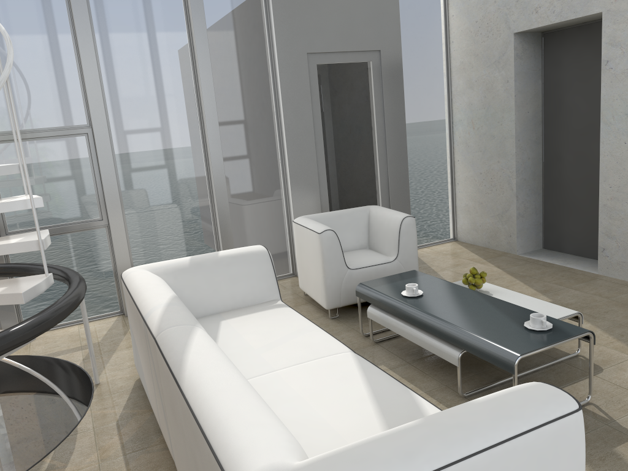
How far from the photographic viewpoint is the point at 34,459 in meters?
4.17

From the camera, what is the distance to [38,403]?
404 cm

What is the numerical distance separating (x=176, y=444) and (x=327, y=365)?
0.74 meters

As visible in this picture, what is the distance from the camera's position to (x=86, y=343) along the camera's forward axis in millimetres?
4143

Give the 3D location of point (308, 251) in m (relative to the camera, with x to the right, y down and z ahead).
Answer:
(-0.04, 0.12, 4.28)

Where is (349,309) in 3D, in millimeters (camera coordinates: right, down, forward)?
(281, 589, 4334)

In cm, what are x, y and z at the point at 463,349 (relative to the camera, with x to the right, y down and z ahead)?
(75, 57, 273)

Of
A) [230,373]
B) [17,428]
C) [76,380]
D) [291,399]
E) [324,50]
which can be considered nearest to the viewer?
[230,373]

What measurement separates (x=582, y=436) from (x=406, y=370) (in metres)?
1.77

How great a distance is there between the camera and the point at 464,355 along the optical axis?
335 cm

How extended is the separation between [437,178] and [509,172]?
34.8 inches

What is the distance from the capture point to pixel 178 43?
4621 millimetres

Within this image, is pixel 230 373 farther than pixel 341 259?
No

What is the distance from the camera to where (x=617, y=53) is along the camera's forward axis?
4125mm

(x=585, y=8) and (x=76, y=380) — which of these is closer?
(x=76, y=380)

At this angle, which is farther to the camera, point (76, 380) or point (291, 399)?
point (76, 380)

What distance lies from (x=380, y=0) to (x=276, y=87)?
1.36m

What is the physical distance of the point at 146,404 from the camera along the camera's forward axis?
3.11 meters

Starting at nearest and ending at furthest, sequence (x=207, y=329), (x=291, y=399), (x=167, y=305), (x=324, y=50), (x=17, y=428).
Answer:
1. (x=291, y=399)
2. (x=167, y=305)
3. (x=207, y=329)
4. (x=17, y=428)
5. (x=324, y=50)

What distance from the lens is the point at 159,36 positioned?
4.55 m

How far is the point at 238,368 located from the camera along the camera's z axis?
2577 mm

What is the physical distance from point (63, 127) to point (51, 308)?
6.97 feet

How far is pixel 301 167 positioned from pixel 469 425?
397 cm
